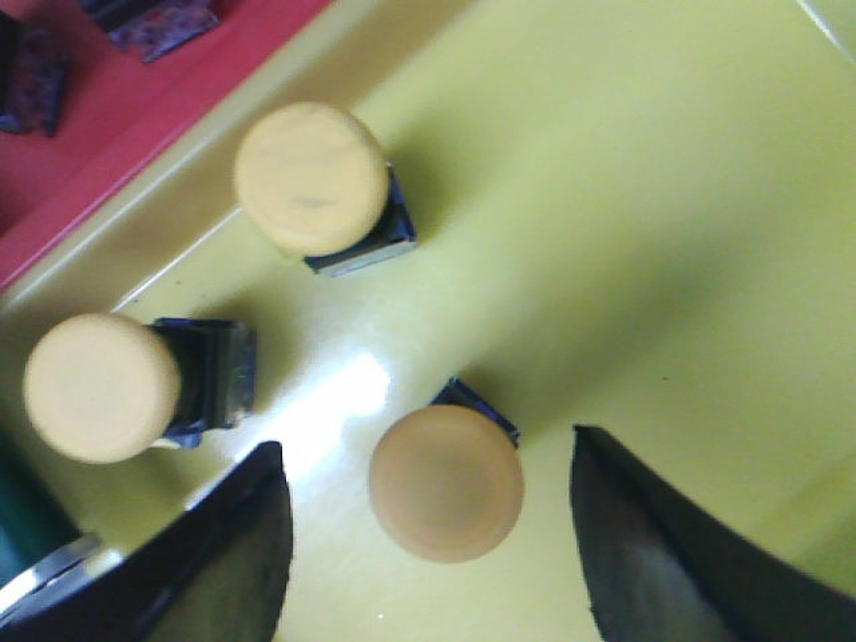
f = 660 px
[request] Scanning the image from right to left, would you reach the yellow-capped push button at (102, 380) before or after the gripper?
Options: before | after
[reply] after
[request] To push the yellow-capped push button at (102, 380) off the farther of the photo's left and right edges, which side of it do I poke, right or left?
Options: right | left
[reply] left
